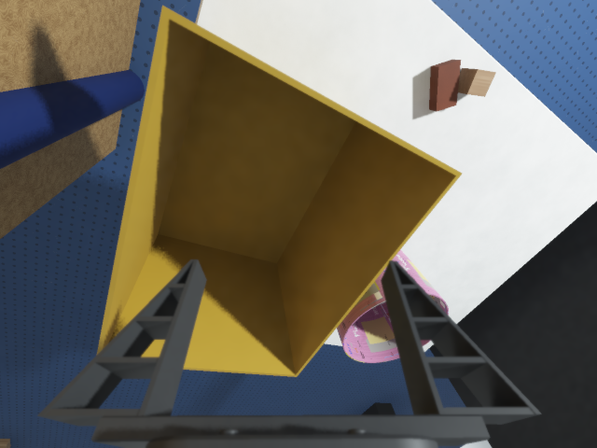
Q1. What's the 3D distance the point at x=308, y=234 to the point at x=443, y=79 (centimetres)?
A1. 24 cm

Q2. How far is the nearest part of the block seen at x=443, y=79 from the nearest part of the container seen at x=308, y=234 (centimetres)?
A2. 9 cm

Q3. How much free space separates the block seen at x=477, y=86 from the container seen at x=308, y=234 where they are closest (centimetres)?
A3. 12 cm

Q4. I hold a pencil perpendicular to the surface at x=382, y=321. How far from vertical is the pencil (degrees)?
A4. 89°

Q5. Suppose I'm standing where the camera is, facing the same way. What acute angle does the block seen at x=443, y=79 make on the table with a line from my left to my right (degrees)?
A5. 76°

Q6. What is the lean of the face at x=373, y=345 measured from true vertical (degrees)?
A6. 0°

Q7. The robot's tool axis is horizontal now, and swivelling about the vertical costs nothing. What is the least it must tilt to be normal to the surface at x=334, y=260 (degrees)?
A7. 0°

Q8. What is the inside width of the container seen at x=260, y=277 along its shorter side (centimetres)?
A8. 18 cm

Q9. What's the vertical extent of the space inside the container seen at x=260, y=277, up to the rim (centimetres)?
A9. 18 cm

